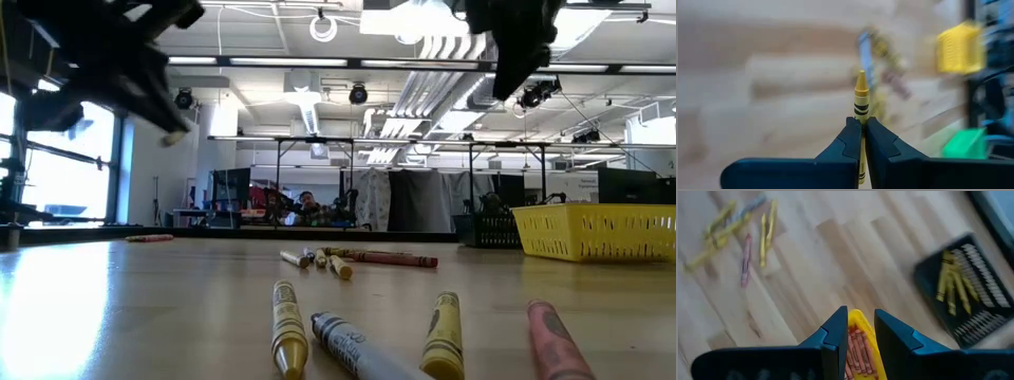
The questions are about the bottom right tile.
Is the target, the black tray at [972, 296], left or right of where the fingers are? Right.
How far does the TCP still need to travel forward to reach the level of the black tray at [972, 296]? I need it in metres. Looks like 0.187 metres.
